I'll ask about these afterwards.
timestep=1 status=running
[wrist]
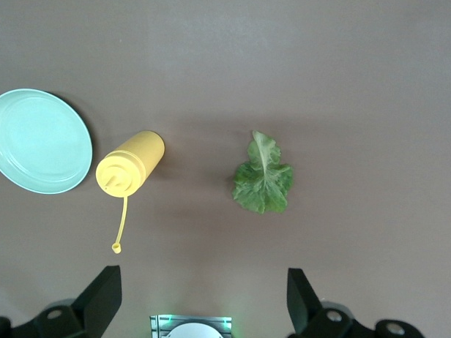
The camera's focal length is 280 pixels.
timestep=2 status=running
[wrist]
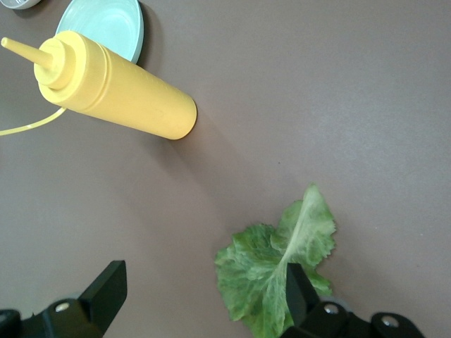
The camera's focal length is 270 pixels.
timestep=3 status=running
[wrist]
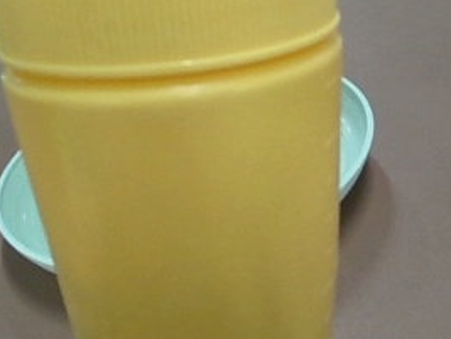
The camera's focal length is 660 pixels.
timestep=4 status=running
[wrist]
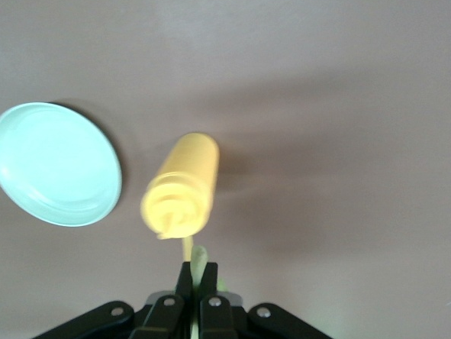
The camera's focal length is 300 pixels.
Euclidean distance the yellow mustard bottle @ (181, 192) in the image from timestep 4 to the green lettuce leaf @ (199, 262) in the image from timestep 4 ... 126 millimetres
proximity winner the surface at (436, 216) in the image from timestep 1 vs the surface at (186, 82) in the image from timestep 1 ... the surface at (186, 82) in the image from timestep 1
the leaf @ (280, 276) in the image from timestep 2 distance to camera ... 275 millimetres
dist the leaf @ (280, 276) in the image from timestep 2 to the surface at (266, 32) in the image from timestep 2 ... 276 millimetres
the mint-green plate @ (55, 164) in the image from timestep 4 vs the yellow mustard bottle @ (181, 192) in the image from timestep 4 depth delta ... 180 millimetres
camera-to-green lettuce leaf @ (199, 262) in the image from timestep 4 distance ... 152 millimetres
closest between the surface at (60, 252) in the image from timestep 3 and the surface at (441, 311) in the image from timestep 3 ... the surface at (60, 252) in the image from timestep 3
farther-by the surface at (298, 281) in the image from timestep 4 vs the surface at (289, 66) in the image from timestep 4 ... 140 millimetres
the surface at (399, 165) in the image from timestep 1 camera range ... 545 millimetres
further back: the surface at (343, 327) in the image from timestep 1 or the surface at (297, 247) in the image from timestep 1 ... the surface at (297, 247) in the image from timestep 1
